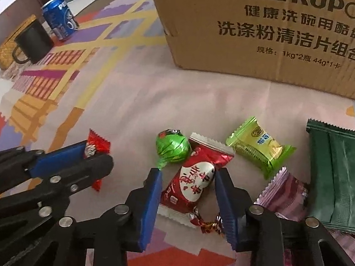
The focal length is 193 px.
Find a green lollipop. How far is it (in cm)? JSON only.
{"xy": [171, 145], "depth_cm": 12.9}
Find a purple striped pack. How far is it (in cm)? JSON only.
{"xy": [285, 197], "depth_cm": 9.3}
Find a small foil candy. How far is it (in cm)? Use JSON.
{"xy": [209, 223], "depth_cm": 10.8}
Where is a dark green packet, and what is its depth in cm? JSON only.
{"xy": [335, 175], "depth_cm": 8.7}
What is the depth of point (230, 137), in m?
0.134
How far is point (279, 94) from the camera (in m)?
0.156
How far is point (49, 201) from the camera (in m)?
0.076
